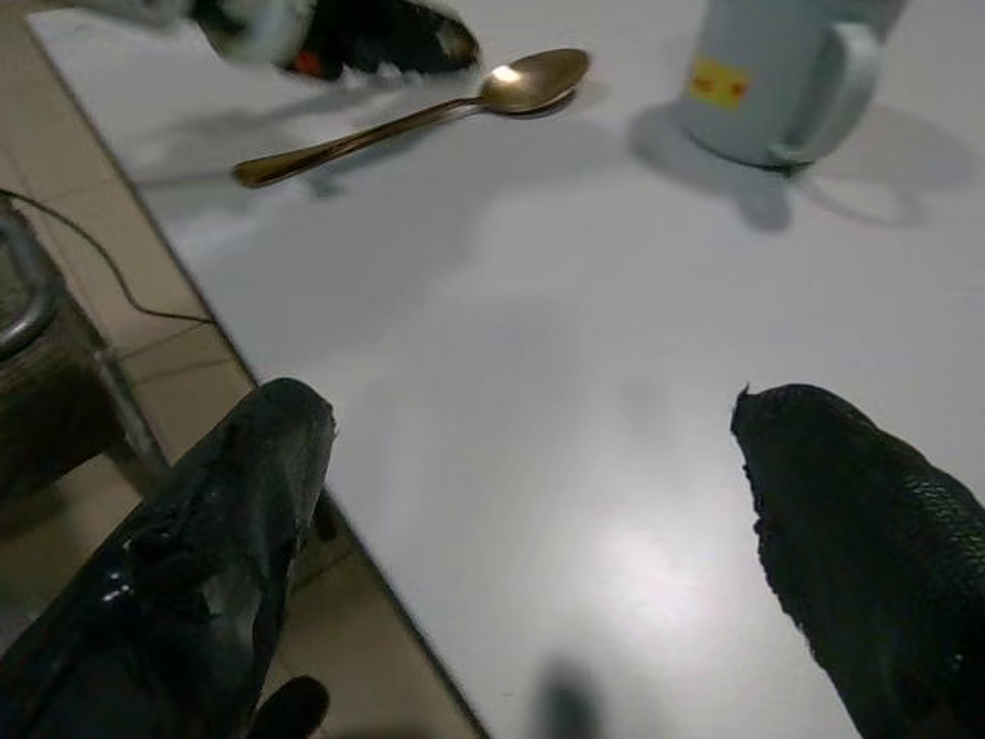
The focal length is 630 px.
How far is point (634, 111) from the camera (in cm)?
30.9
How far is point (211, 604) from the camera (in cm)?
6.3
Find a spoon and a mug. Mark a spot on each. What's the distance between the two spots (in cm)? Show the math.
Spoon: pixel (531, 83), depth ≈ 30.8 cm
Mug: pixel (785, 70), depth ≈ 24.7 cm
Offset in the image plane ≈ 10.0 cm
Depth offset = 30.8 − 24.7 = 6.1 cm
Straight-line distance = √(offset in the image plane² + depth offset²) = √(10.0² + 6.1²) = 11.7 cm
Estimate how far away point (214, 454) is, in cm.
7.2
